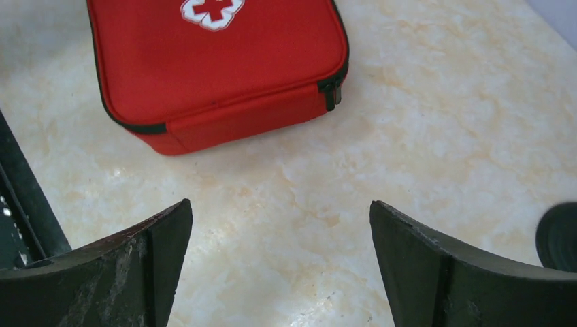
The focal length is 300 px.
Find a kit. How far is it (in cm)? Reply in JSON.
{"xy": [221, 71], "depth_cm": 29.2}
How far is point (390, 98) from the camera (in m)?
0.40
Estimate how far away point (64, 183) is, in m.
0.37
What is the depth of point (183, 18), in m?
0.31
